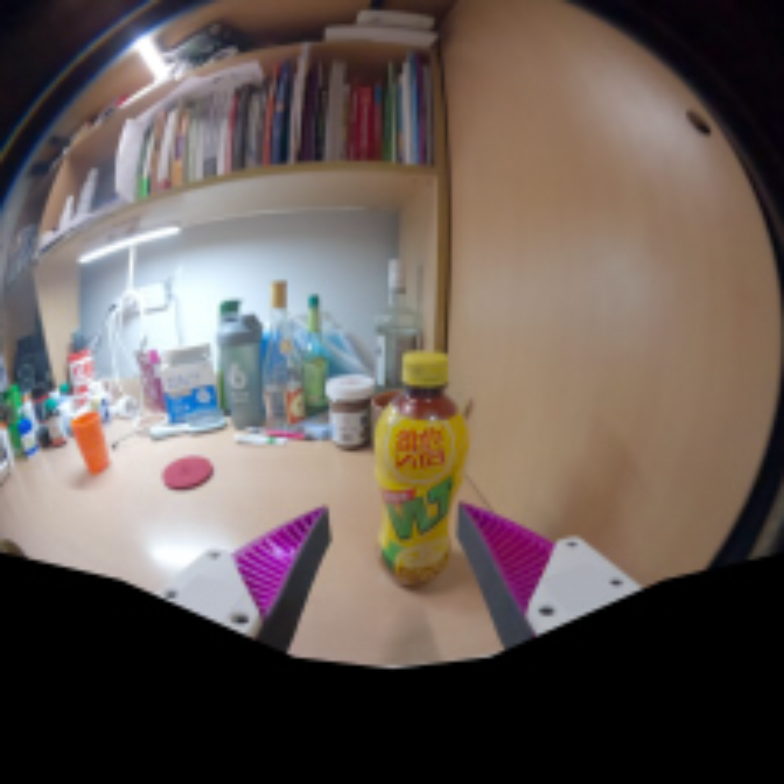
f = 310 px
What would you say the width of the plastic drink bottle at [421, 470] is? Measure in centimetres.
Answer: 5.9 cm wide.
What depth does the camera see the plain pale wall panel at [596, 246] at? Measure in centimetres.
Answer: Roughly 17.7 cm from the viewpoint.
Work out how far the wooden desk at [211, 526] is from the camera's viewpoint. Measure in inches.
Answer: It's about 11.4 in away.
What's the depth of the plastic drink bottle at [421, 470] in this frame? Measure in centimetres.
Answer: Roughly 19.8 cm.
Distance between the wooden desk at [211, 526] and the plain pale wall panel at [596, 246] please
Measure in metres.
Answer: I'd say 0.475 m.
